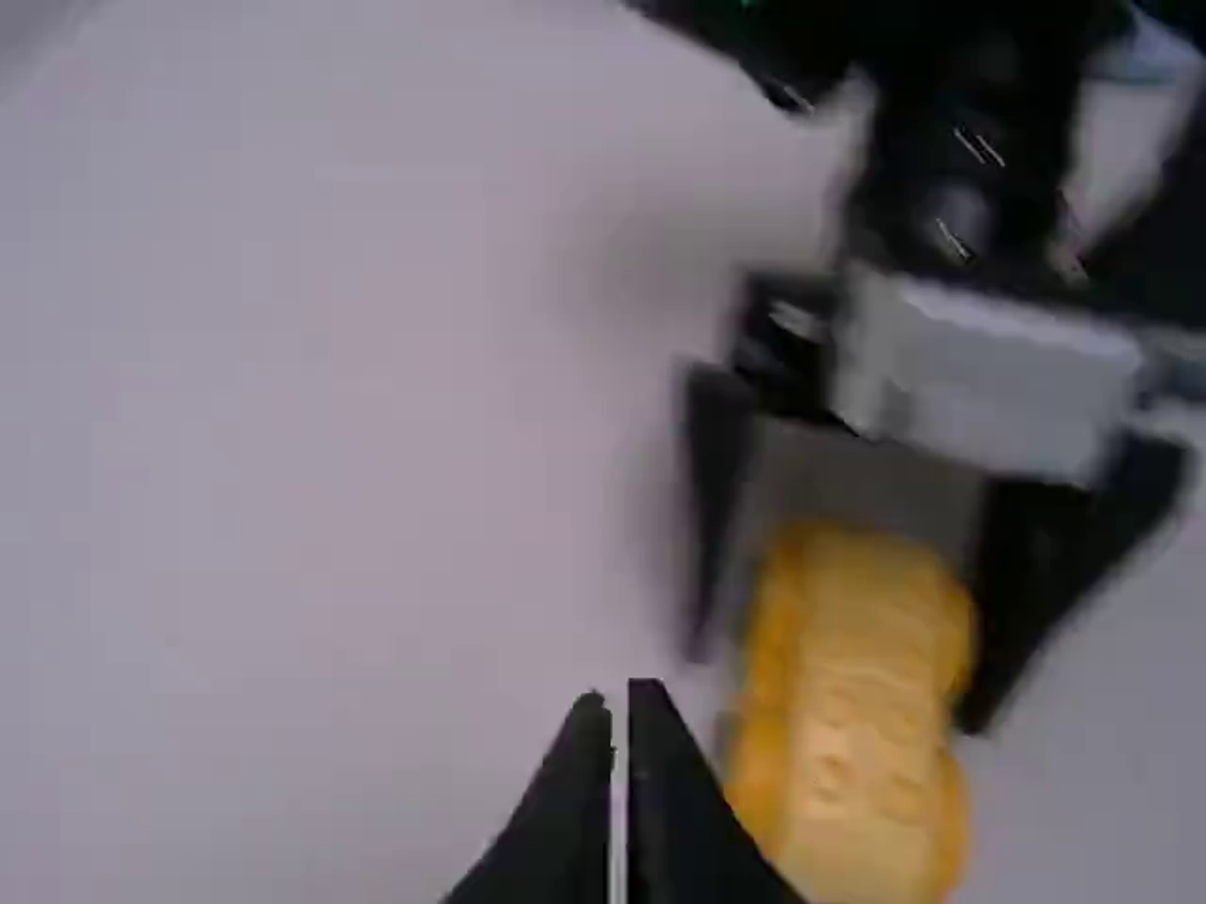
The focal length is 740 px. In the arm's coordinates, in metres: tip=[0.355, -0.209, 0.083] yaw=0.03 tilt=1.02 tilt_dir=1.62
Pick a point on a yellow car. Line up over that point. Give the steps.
Yellow car: at (856, 724)
Going straight down, the gripper lands at: (636, 828)
Offset right in the image ≈ 0.053 m
Offset up in the image ≈ 0.018 m
Image right, in the arm's axes = (cos(yaw), sin(yaw)) = (cos(0.03), sin(0.03)) = (1.000, 0.030)
Image up, in the arm's axes = (-sin(yaw), cos(yaw)) = (-0.030, 1.000)
Move = offset right × image right + offset up × image up = 0.053 × (1.000, 0.030) + 0.018 × (-0.030, 1.000) = (0.052, 0.020) m
New position = tip + move = (0.355, -0.209) + (0.052, 0.020) = (0.407, -0.189) m
Distance to move = √(0.052² + 0.020²) = 0.056 m
Lined up to begin with (within 0.02 m)? 0.056 ≥ 0.02, so no
